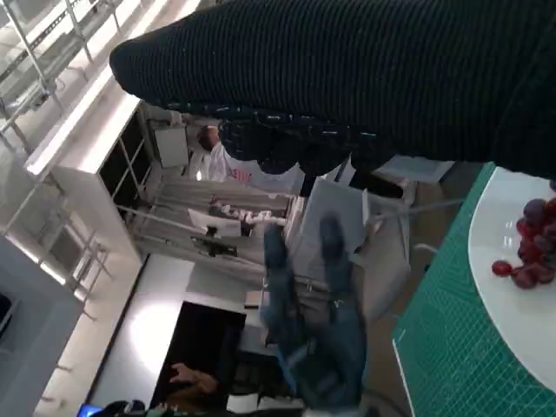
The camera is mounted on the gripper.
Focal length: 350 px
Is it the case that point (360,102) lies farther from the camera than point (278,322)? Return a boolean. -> False
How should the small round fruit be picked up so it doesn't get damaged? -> Gently, with a light grip
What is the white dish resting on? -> The white dish is on a green mat with grid lines.
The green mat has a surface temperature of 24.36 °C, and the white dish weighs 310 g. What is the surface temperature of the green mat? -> 24.36 °C
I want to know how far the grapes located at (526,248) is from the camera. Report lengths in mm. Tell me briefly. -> I'd say 278 mm.
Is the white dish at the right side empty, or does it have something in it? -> It has some dark red fruit in it.
